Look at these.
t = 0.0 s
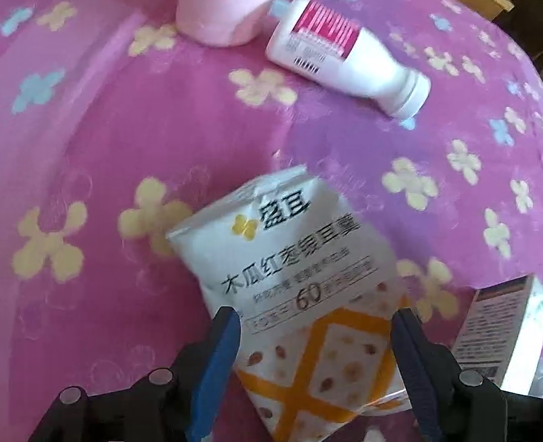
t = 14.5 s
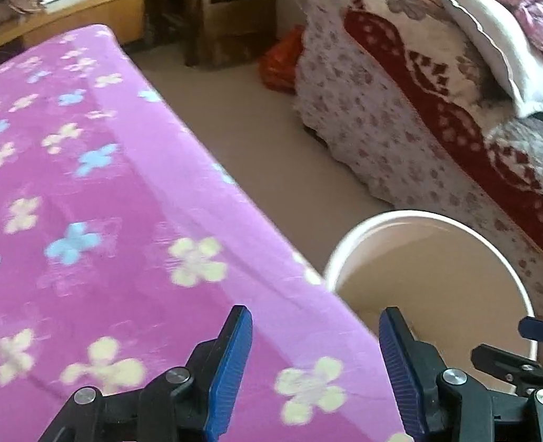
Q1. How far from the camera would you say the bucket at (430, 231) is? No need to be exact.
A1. 15 inches

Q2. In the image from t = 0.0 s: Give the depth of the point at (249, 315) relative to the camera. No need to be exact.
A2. 5 inches

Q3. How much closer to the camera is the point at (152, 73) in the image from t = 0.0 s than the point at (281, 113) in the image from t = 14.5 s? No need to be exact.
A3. 36 inches

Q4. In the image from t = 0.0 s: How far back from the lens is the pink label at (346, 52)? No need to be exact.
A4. 7 inches

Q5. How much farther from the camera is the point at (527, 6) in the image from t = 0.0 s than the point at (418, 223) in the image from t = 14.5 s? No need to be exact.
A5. 18 inches

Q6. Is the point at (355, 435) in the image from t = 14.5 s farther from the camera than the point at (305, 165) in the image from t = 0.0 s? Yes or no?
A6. No

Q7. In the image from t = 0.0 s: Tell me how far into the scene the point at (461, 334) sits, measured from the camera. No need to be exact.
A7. 6 inches

